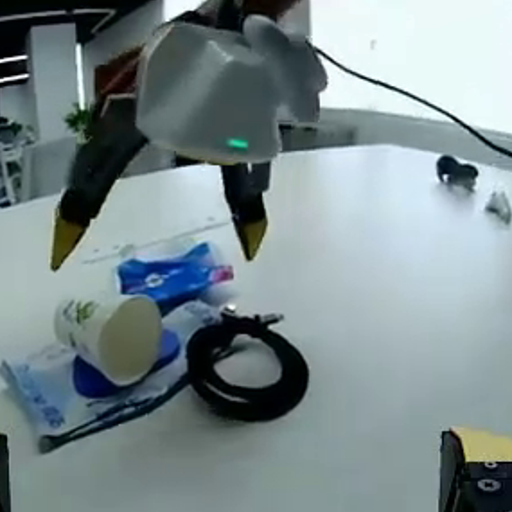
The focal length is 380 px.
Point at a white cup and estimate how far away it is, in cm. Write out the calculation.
Location: (110, 329)
Endpoints: (107, 295), (107, 379)
Size in pixels = 379 - 295 = 84 px
Actual size: about 6.8 cm
Depth = focal length * actual size / size in pixels = 380 * 6.8 / 84 = 30.8 cm
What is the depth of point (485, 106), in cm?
174.2
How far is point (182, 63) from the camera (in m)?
0.16
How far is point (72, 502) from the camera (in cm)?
21.1
